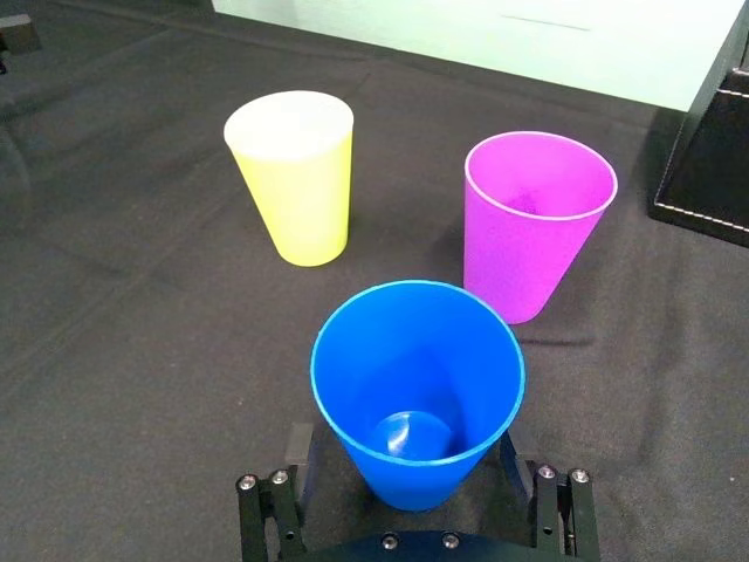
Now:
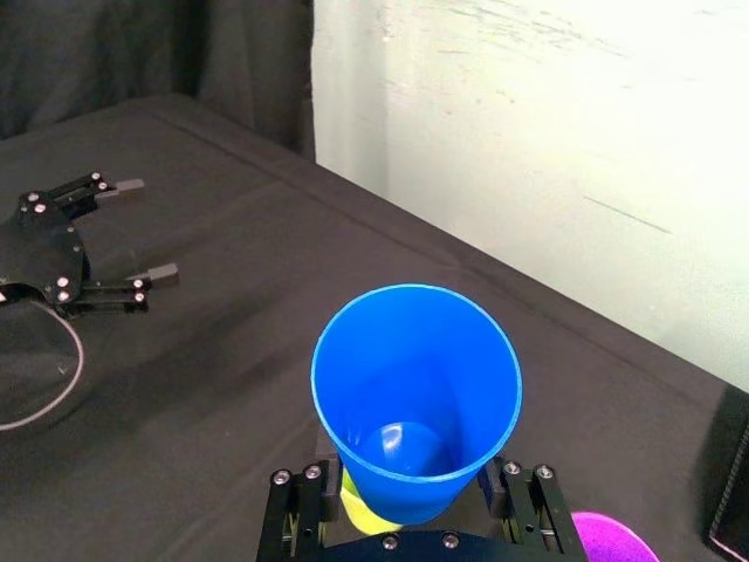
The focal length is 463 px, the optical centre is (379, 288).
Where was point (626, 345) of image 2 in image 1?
[552, 92]
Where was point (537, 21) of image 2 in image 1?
out of view
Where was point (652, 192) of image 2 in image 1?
out of view
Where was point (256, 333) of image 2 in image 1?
[163, 139]
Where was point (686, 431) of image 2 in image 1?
[618, 142]
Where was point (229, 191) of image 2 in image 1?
[119, 43]
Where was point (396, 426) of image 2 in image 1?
moved
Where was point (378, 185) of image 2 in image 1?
hidden
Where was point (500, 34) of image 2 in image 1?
out of view
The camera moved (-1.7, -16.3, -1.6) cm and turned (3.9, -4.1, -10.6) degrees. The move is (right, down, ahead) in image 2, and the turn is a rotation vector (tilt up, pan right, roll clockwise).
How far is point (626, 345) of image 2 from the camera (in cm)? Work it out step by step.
Same point in image 1: (552, 92)
Lens distortion: small
Corrected for the turn = (552, 92) rotated by (-3.9, 4.1, 10.6) degrees = (617, 160)
Parallax in y = 160 - 345 = -185 px
Pixels from centre = 160 - 288 = -128 px
Depth = (focal length × move down - pixels from centre × move ahead) / parallax = (463 × (-16.3) - (-128) × (-1.6)) / (-185) = (-7546.9 - 204.8) / (-185) = -7751.7 / (-185) = 41.9 cm
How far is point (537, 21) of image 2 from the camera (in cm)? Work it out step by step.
Same point in image 1: out of view, so can't triangulate
Estimated depth ≈ 58.4 cm
